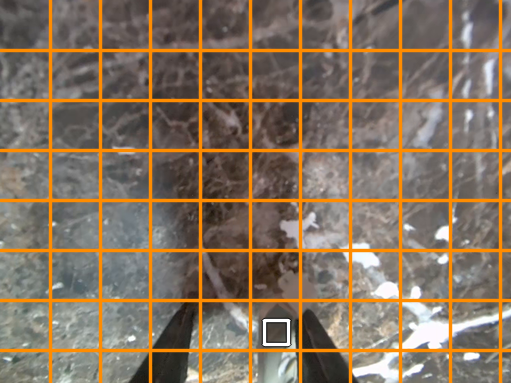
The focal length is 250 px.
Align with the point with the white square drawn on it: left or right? Right.
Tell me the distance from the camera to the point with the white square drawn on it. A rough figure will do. 0.09 metres.
